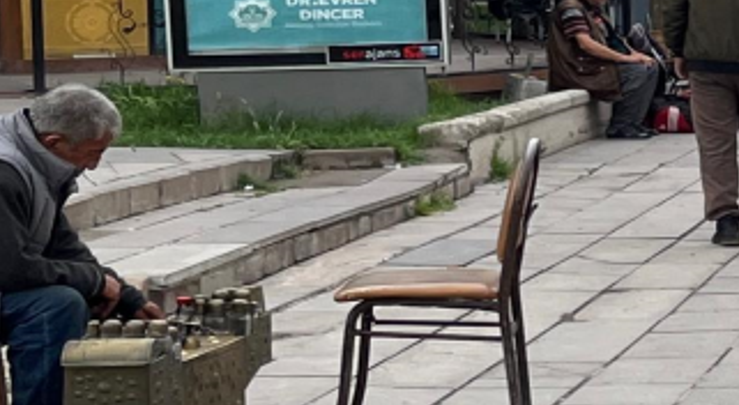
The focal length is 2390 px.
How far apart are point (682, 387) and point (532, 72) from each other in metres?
10.8

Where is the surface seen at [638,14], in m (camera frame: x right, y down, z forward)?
(2.23, -1.55, 19.82)

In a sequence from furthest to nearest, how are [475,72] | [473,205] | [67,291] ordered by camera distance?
[475,72] > [473,205] > [67,291]

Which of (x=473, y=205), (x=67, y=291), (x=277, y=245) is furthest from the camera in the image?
(x=473, y=205)

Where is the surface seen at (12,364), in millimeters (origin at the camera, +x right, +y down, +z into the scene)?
(-1045, 475, 7003)

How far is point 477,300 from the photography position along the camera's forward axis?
6839 mm

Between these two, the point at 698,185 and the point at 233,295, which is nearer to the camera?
the point at 233,295

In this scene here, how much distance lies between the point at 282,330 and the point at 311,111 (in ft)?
18.5

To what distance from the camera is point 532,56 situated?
1960 cm

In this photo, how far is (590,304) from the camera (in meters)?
9.80

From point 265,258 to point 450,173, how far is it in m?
3.16

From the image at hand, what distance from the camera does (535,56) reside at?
66.0 feet

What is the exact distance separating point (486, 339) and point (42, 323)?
1.29m

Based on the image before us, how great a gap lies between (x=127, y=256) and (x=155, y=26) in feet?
30.7

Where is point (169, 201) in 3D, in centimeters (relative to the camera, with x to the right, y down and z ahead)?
(-103, -1, 1233)

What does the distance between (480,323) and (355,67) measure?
726cm

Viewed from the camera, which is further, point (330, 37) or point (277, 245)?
point (330, 37)

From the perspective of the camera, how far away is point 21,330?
6959 millimetres

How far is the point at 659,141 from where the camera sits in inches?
680

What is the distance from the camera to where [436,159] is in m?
14.2

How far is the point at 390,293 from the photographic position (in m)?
6.85

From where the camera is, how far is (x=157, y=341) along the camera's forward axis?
22.4 feet
